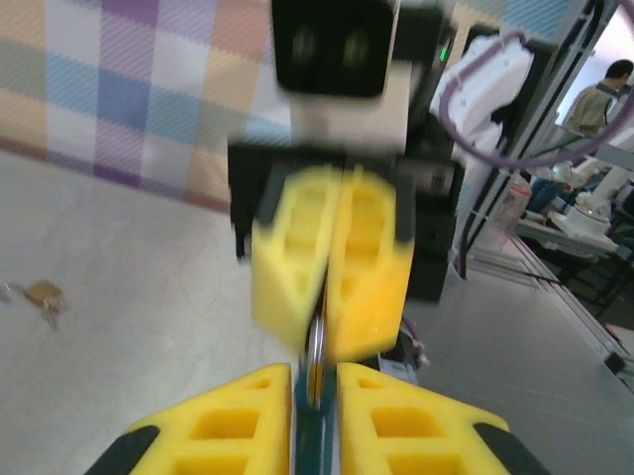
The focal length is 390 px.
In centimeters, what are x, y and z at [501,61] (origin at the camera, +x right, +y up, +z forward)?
(18.7, 17.4, 37.9)

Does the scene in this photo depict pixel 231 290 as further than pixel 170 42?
No

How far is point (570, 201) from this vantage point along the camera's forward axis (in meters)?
1.248

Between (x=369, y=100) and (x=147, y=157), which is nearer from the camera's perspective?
(x=369, y=100)

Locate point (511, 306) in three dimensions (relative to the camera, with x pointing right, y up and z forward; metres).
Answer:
(0.374, -0.126, 0.722)

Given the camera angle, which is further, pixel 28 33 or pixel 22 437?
pixel 28 33

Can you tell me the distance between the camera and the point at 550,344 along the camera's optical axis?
0.645 metres

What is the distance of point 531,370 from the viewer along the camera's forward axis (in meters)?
0.566

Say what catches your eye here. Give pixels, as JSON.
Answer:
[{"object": "pale shirt", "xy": [604, 96]}]

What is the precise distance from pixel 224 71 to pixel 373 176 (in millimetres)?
603

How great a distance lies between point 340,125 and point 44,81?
2.404ft

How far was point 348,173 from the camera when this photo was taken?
0.146 meters

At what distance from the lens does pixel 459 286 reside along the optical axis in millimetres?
725

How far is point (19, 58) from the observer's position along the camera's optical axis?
65.4cm

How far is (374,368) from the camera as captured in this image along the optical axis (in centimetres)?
46.9

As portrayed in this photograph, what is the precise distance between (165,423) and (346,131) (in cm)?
13.3

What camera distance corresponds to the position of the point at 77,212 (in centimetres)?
56.4

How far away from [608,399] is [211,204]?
0.734 m
